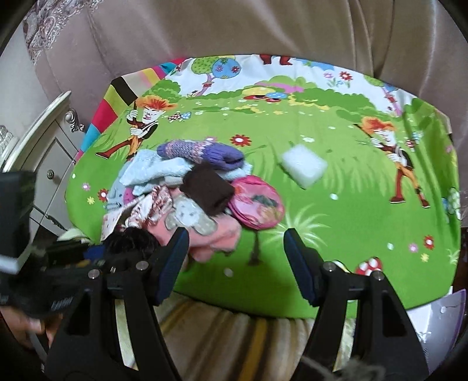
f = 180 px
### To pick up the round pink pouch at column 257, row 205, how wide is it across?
7.7cm

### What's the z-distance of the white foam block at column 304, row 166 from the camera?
24.2cm

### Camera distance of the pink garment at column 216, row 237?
17.6cm

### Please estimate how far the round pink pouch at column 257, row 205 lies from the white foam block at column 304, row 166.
9.5cm

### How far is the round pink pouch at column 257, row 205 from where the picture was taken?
20.5cm

